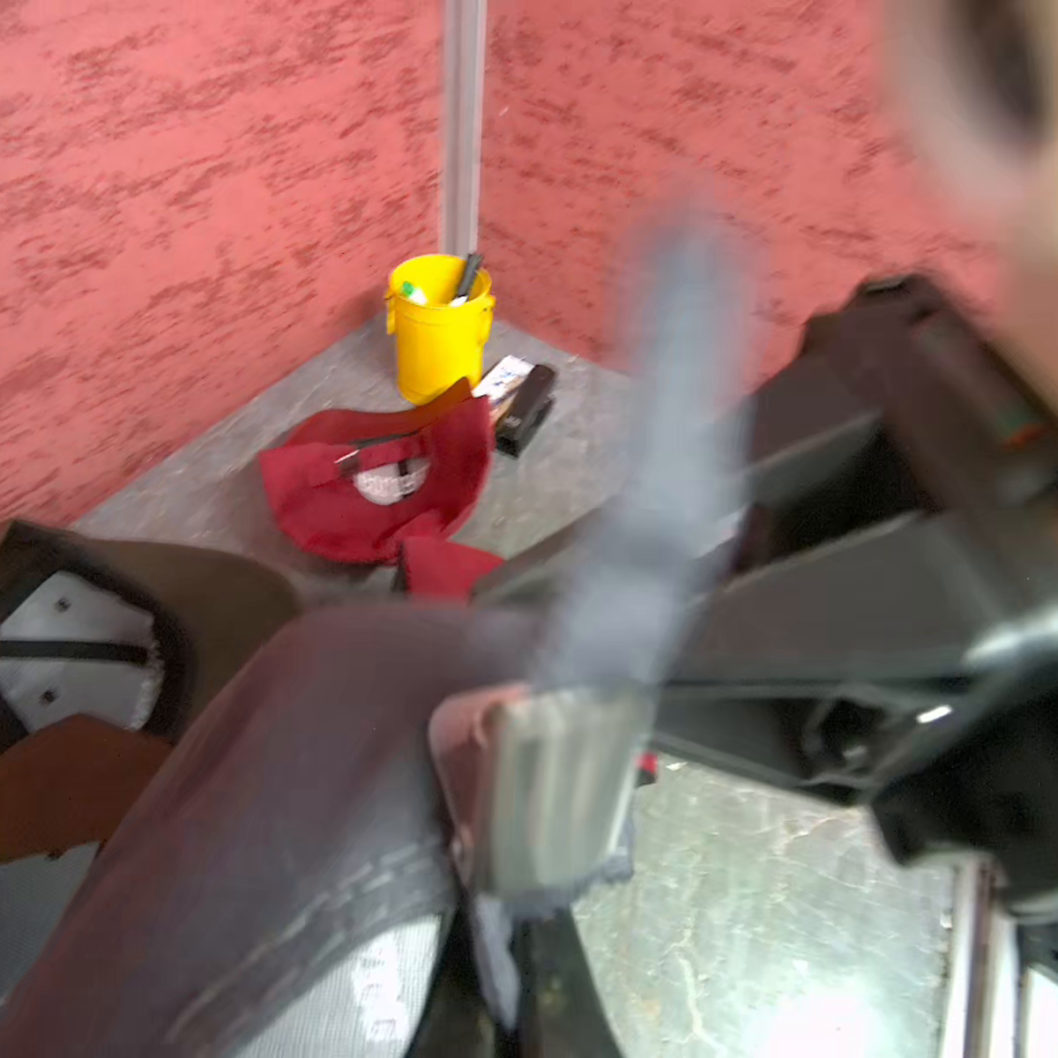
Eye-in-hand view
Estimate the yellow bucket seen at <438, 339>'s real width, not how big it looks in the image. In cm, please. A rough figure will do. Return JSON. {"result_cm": 11}
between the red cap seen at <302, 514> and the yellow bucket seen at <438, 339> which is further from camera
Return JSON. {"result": "yellow bucket"}
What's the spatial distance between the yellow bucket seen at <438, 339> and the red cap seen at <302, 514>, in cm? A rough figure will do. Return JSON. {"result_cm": 22}
